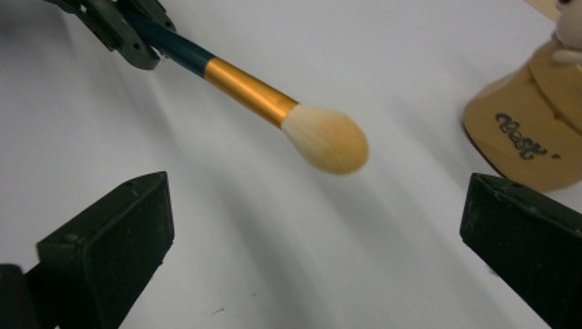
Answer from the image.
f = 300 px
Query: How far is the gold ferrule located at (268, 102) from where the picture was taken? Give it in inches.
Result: around 5.0 inches
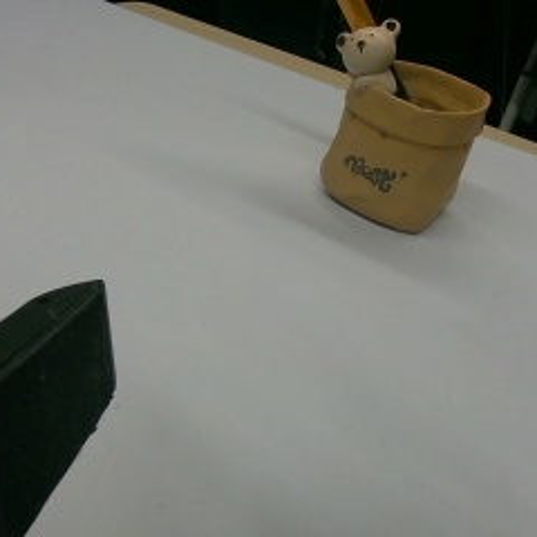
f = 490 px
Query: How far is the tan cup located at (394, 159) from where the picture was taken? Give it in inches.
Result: around 10.4 inches
